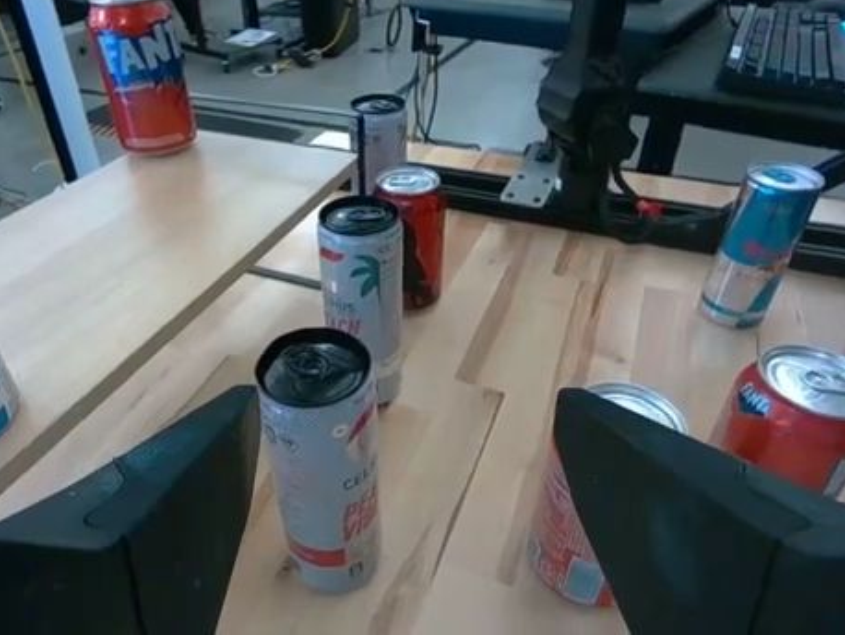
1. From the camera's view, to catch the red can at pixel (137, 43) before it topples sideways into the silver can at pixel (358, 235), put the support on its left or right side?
right
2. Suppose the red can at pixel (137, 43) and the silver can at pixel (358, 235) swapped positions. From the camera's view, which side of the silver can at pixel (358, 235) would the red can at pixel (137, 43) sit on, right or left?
right
